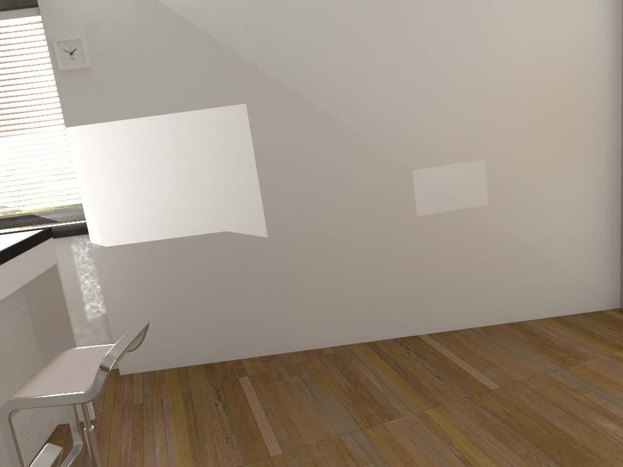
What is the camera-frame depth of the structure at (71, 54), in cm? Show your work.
Edge pixels: (68, 36), (74, 69)
Actual span across the line of sight ≈ 19.3 cm
Apparent span = sqrt((74 - 68)^2 + (69 - 36)^2) = 34 px
Focal length ≈ 540 px
Distance = focal length * actual span / apparent span = 540 * 19.3 / 34 = 306.5 cm
